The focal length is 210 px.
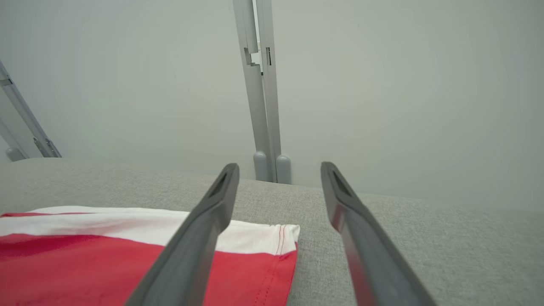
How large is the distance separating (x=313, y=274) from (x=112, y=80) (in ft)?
2.467

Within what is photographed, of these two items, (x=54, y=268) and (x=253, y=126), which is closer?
(x=54, y=268)

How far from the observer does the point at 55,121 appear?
808mm

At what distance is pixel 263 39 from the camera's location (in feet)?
1.418

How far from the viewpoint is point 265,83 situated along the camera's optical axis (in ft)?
1.584

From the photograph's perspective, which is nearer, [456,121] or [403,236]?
[403,236]

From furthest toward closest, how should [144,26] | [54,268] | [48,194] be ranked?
[144,26], [48,194], [54,268]

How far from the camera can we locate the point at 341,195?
8.7 centimetres

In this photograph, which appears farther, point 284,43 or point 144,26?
point 144,26

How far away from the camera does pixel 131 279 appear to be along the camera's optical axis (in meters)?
0.151

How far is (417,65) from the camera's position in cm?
37.4

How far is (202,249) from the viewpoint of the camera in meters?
0.066

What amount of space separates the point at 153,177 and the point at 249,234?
0.686 feet

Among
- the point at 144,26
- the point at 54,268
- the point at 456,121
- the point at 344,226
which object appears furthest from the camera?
the point at 144,26

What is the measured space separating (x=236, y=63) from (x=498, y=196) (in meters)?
0.670

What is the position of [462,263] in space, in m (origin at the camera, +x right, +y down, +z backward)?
(0.155, 0.091, -0.164)

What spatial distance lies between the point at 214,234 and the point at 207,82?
0.520 m

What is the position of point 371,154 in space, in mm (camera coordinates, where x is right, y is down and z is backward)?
(233, 6, -489)

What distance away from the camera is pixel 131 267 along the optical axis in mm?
159

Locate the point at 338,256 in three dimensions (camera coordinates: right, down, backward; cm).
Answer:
(5.6, 8.9, -17.8)

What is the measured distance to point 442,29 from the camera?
0.338m

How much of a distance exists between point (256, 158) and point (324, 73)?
0.289 meters

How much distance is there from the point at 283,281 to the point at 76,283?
0.153m
